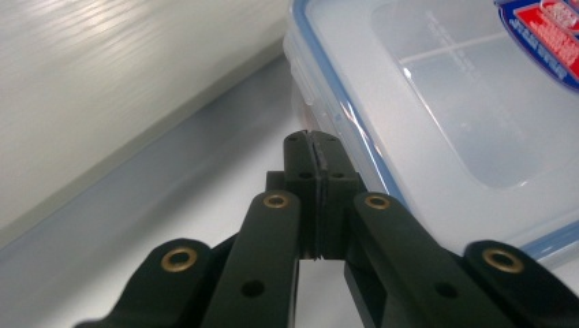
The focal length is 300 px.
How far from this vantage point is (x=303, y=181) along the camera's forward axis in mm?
87

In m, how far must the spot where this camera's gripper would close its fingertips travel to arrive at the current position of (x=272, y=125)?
0.066

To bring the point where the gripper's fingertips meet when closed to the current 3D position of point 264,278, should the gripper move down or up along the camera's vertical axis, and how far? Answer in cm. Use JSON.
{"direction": "down", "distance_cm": 1.9}

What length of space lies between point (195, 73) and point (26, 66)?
8.9 centimetres

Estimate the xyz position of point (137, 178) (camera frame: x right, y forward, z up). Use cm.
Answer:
(-7.8, 15.1, -0.7)

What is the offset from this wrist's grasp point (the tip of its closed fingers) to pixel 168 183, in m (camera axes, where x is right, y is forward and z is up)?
(-0.072, 0.040, -0.008)

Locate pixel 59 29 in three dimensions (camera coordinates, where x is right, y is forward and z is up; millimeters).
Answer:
(-131, 168, 77)

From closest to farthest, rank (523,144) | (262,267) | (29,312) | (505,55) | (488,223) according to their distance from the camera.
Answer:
(262,267)
(29,312)
(488,223)
(523,144)
(505,55)

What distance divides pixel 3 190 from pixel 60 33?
93 millimetres

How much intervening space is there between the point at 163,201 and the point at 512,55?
24.0 cm

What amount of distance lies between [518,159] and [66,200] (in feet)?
0.794

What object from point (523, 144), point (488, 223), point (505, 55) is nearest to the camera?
point (488, 223)

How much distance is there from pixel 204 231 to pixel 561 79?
0.243 metres

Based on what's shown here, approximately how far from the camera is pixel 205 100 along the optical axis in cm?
16.4

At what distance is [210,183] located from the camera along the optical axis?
6.02 inches

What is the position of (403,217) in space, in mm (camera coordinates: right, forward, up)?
(28, 73, -13)

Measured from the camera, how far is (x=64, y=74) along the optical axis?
0.156 meters

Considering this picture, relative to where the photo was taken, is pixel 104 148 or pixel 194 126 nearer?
pixel 104 148

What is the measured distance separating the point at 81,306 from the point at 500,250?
156 mm

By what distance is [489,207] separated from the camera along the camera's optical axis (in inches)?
6.28

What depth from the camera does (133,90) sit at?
15.5cm

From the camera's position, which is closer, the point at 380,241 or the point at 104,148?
the point at 380,241

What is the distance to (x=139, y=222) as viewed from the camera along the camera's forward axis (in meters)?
0.143

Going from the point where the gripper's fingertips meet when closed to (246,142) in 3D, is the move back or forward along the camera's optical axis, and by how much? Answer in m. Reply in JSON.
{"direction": "forward", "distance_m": 0.052}

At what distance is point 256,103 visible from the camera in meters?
0.174

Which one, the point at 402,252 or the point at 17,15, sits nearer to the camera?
the point at 402,252

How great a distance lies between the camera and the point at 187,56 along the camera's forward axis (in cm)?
16.6
